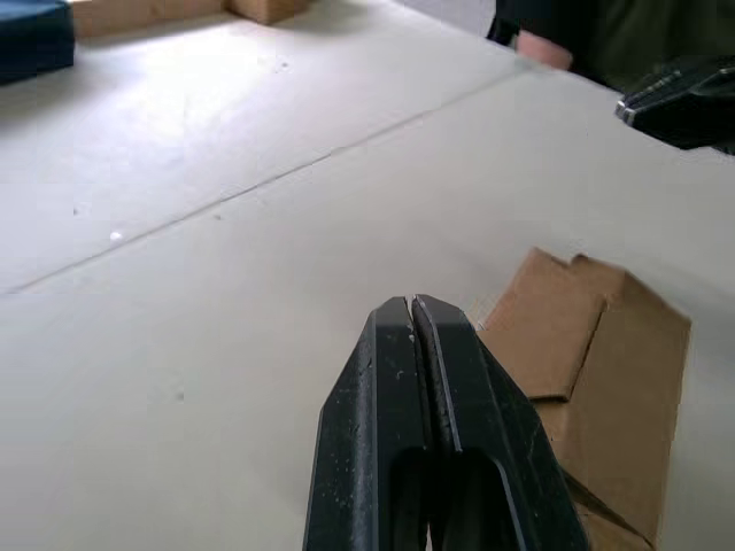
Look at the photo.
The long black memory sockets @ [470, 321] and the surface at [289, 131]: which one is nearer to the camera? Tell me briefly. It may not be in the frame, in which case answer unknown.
unknown
Please tell me the depth of the surface at [654, 334] as seen from the camera. Tell me briefly.
Its depth is about 16.4 centimeters.
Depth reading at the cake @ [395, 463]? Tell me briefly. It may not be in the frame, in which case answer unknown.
unknown
Point to any box. It may not be in the frame, in which case answer unknown.
[586, 378]
